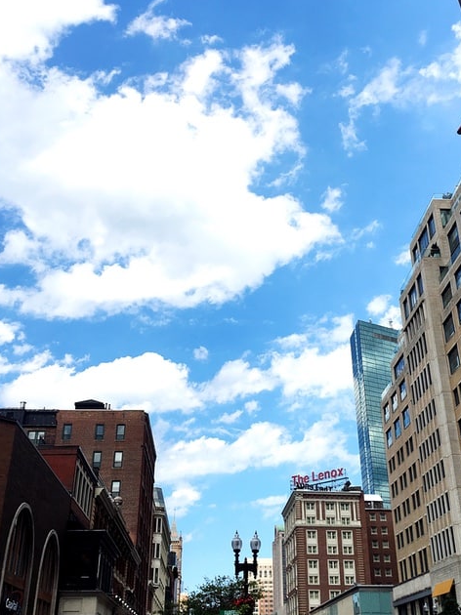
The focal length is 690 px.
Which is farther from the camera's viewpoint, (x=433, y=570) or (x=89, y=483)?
(x=433, y=570)

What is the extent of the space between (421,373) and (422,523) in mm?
16080

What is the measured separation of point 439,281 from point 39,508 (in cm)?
4831

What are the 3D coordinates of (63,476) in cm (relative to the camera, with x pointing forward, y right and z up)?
(4686, -1105, -1124)

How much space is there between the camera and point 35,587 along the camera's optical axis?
3699cm

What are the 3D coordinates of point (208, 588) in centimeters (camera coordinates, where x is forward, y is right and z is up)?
(6670, -205, -2647)

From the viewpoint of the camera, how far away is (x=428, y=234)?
7533 cm

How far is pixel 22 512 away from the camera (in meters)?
33.9

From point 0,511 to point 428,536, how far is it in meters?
53.5

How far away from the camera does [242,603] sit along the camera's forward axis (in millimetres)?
31853

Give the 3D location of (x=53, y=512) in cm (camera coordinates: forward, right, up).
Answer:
(4016, -1006, -1166)

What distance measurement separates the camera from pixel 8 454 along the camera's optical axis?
3082 cm

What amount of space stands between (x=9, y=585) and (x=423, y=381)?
51.2 metres

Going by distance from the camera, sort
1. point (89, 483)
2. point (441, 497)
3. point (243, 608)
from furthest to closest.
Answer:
point (441, 497), point (89, 483), point (243, 608)

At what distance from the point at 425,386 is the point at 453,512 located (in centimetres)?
1403

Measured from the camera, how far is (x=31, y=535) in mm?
35491

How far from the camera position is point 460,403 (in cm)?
6448

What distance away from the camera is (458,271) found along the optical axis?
65.7 metres

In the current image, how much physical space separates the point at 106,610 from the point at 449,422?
3497 cm

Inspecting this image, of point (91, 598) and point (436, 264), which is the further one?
point (436, 264)

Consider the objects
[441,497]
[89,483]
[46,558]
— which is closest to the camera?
[46,558]

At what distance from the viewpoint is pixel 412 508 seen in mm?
78734

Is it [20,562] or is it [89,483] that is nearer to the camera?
[20,562]
